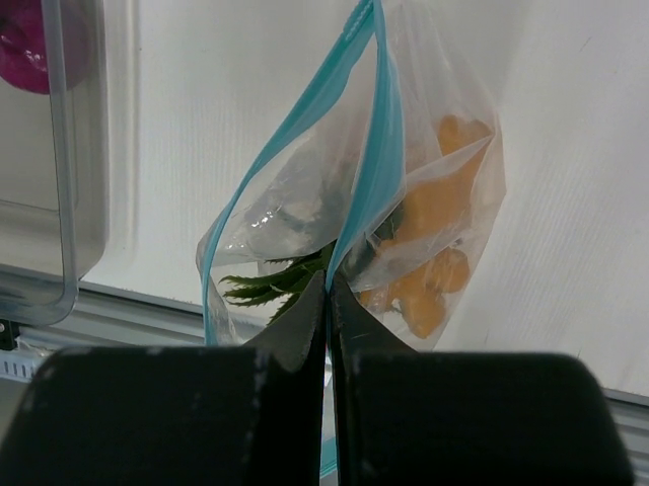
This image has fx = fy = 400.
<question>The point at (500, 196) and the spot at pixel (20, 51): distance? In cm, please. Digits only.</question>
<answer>39.7</answer>
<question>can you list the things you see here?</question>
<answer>there's a zip bag holding orange lumpy items and a spiky green leafy thing, a clear plastic bin with a shiny magenta object in it, a white surface, and black gripper fingers.</answer>
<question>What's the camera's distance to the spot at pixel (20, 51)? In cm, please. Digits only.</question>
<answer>30.0</answer>
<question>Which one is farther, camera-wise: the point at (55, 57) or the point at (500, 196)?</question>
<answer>point at (500, 196)</answer>
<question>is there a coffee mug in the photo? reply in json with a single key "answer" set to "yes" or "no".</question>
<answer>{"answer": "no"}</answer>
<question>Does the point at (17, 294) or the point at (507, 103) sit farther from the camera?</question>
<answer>point at (17, 294)</answer>
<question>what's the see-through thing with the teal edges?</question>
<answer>it's a clear plastic zip bag.</answer>
